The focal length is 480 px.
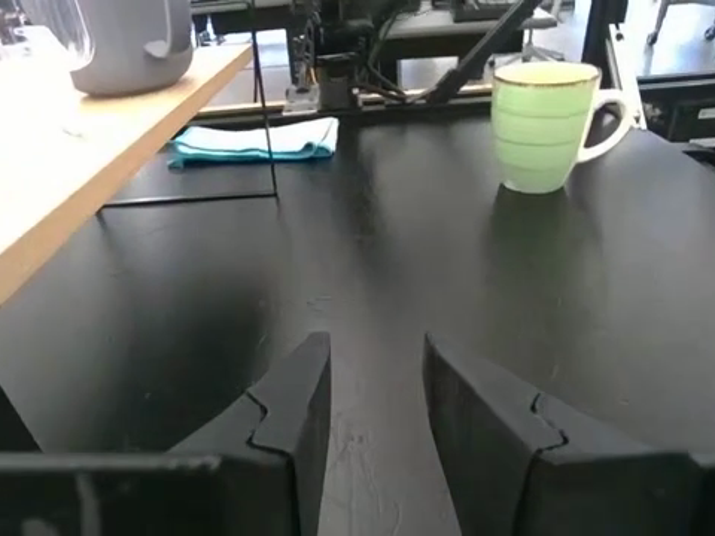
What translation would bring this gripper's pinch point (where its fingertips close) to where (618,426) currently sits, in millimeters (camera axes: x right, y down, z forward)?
(130, 62, 143)

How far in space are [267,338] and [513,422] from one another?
27.4 cm

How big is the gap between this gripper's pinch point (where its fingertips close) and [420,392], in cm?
18.0

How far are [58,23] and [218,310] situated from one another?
22.7 cm

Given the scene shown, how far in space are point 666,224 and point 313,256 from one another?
0.302 metres

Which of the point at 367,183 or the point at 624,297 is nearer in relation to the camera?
the point at 624,297

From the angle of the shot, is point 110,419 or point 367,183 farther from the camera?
point 367,183

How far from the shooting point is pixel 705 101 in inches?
28.84

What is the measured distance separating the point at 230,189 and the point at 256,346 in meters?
0.278

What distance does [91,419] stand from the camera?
10.79 inches

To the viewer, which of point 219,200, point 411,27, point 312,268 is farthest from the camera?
point 411,27

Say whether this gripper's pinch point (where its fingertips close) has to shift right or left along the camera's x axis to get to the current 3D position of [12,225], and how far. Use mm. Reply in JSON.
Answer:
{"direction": "left", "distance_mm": 112}

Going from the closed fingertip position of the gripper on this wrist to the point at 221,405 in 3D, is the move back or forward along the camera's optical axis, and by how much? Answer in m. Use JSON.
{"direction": "forward", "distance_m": 0.168}

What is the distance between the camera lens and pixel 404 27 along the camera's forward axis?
1.118 meters

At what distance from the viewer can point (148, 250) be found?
44.0 centimetres

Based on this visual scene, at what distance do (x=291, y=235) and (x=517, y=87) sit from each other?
0.237 m

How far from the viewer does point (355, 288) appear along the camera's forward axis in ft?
1.213

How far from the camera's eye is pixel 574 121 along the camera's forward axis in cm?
43.3

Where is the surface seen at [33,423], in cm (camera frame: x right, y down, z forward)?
(-19.2, 9.2, 27.3)

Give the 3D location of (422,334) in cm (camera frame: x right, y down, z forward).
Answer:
(4.2, 4.4, 32.2)

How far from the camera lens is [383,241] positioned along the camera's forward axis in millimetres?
426

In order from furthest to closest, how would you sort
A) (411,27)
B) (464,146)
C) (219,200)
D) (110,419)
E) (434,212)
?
1. (411,27)
2. (464,146)
3. (219,200)
4. (434,212)
5. (110,419)

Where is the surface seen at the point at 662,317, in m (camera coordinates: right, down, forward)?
(0.198, 0.033, 0.322)

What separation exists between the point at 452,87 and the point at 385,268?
1.491ft

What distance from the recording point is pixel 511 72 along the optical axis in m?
0.466

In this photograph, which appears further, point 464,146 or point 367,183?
point 464,146

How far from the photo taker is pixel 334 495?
0.228 meters
